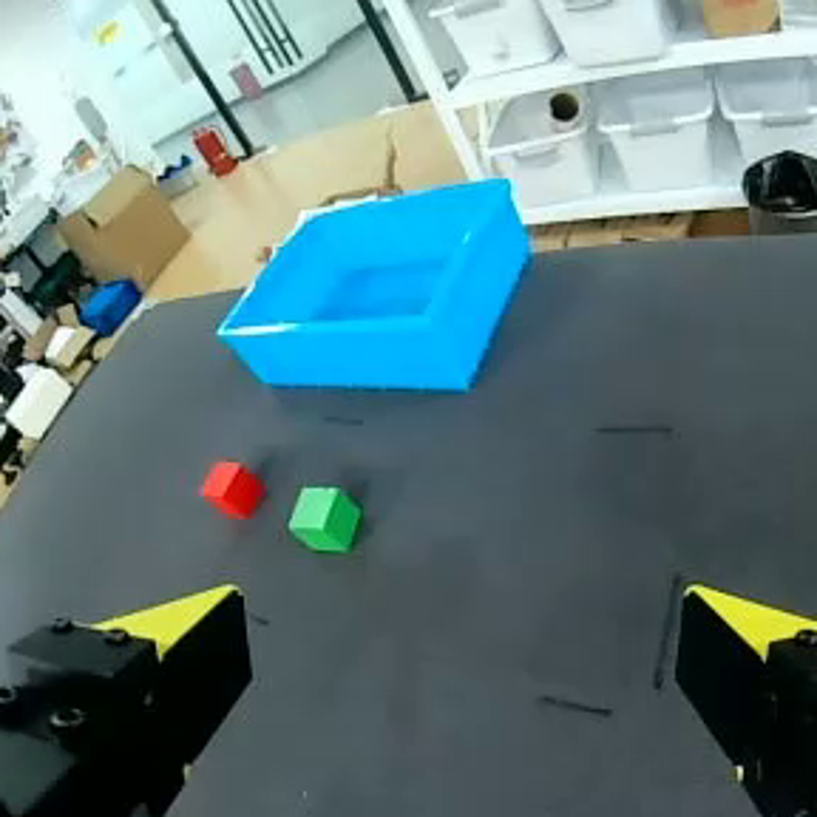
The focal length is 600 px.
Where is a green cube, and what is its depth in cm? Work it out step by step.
Pixel: (327, 517)
Edges: (290, 519), (361, 519)
Size in the image = 361 - 290 = 71 px
Physical size ≈ 4.5 cm
Depth = focal length * physical size / size in the image = 600 * 4.5 / 71 = 38.0 cm
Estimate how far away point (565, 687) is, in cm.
25.4
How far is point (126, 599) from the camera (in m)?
0.40
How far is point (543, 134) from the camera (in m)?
1.57
